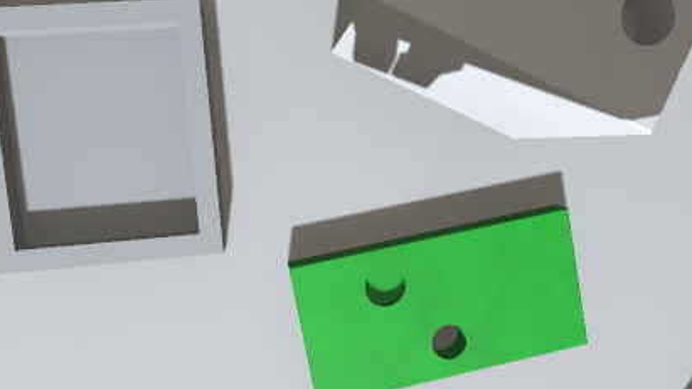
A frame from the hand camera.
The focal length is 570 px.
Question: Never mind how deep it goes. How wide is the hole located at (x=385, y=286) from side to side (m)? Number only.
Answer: 0.013

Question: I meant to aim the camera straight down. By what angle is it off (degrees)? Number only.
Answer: 9

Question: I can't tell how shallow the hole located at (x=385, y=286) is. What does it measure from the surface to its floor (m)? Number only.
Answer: 0.003

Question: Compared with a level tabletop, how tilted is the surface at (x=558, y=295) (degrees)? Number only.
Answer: 0

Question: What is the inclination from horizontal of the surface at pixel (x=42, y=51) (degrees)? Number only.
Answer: 0

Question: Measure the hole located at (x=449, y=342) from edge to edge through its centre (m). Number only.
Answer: 0.012

